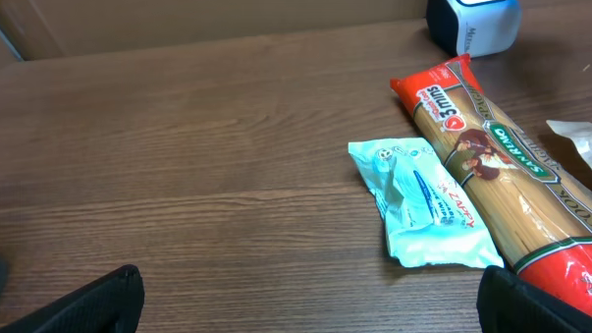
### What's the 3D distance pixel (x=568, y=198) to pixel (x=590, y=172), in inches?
3.3 inches

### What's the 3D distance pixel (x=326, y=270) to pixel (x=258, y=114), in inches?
9.0 inches

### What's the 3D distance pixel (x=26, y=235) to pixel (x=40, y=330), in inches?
12.7 inches

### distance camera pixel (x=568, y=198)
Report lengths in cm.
22.6 centimeters

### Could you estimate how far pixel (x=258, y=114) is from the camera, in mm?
405 millimeters

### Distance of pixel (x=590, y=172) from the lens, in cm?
27.8 centimeters

